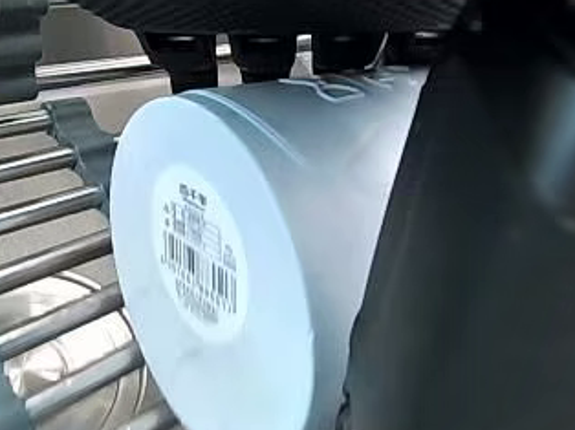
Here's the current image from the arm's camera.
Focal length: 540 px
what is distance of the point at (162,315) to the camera around 11.1 cm
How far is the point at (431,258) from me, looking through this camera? around 5.4 cm
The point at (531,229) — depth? around 4.6 cm
